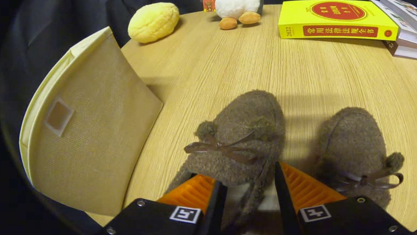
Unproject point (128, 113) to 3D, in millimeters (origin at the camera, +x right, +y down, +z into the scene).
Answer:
(-117, -4, 237)

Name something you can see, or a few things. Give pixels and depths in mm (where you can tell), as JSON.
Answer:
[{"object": "beige fabric storage box", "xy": [88, 125]}, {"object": "wooden counter", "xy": [331, 72], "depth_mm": 223}]

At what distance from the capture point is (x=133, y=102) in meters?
0.241

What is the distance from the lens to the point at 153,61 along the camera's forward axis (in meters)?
0.409

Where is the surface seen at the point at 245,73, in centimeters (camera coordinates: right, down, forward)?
(6.3, -8.7, 28.5)

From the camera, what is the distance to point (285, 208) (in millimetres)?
78

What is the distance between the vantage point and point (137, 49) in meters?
0.496

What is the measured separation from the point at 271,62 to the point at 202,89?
0.441 feet

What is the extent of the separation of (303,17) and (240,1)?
16.2 cm

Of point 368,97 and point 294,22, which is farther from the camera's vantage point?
point 294,22

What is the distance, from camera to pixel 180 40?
42.8 cm

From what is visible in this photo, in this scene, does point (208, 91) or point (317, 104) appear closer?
point (317, 104)

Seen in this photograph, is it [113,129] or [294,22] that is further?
[294,22]

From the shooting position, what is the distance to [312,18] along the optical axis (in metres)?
0.247

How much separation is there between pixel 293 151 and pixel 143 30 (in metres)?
0.499

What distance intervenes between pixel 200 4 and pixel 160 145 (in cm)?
69.5

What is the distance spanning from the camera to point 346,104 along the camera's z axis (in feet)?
0.624

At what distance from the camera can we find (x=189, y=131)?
0.260 m
